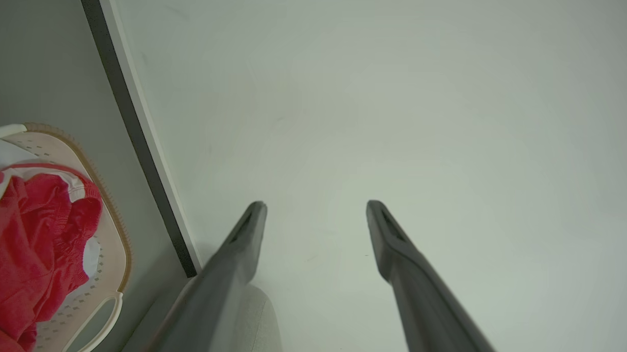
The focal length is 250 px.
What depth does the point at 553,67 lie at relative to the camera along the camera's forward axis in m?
0.461

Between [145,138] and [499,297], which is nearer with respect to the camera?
[145,138]

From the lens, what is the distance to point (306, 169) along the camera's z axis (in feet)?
1.987

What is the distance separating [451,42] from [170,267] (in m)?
0.916

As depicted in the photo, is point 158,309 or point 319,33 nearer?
point 319,33

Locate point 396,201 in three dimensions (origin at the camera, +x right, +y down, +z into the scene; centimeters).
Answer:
(21.0, 6.5, 62.9)

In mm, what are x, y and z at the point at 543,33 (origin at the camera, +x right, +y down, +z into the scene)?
(413, -256, 438)

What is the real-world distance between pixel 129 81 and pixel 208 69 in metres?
0.181

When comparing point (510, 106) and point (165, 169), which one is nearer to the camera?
point (510, 106)

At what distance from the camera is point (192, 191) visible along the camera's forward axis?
0.663 meters

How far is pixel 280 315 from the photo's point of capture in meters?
0.899

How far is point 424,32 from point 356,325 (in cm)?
92.7

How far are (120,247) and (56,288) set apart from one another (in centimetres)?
10.1

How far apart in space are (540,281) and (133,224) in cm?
115.5

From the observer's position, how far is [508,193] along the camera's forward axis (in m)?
0.591

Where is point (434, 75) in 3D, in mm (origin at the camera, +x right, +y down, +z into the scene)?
(235, -194, 489)

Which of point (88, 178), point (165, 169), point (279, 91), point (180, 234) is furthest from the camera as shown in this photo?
point (180, 234)

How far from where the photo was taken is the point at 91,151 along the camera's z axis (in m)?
0.497

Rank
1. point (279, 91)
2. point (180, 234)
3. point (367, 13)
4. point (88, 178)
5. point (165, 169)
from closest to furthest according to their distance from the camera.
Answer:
point (88, 178) < point (367, 13) < point (279, 91) < point (165, 169) < point (180, 234)

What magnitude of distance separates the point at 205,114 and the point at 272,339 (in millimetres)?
584

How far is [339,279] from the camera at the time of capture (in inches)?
30.83

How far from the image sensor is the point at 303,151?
22.98 inches

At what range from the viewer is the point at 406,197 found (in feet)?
2.040
